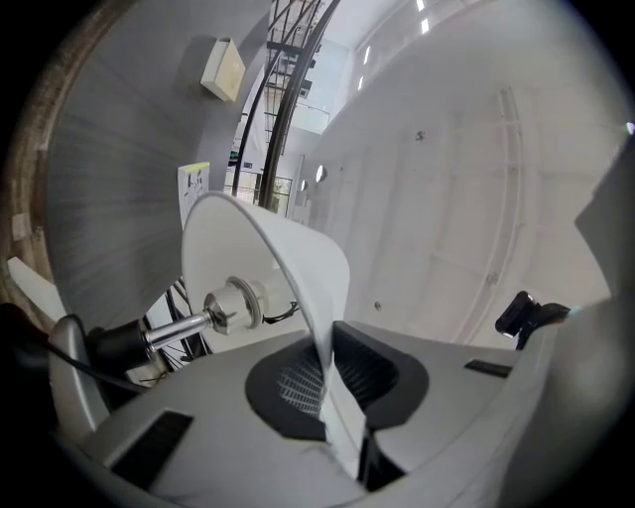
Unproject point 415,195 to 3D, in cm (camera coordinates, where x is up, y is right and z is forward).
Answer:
(91.3, 150.5, 208.3)

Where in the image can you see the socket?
(235, 303)

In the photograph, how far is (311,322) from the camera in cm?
7.9

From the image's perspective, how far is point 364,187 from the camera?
3023 mm

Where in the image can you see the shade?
[269,249]

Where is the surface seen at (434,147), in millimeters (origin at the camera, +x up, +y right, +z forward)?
(1619, 1728, 1678)

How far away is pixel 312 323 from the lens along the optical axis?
0.079m

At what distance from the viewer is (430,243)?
191.5 centimetres

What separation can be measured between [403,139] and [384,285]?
271.8 centimetres

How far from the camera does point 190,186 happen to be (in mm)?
354

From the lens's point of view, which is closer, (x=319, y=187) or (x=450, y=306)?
(x=450, y=306)

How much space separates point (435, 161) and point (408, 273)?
1811 millimetres

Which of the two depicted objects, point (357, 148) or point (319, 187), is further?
point (319, 187)

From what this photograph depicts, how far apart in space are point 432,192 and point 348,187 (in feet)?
6.687

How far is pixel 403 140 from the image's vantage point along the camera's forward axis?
2115 millimetres

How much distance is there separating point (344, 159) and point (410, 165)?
197.3cm

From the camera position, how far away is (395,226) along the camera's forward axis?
244.1 cm

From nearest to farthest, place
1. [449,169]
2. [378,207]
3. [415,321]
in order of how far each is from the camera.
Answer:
[449,169] < [415,321] < [378,207]

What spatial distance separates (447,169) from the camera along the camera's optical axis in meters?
1.568
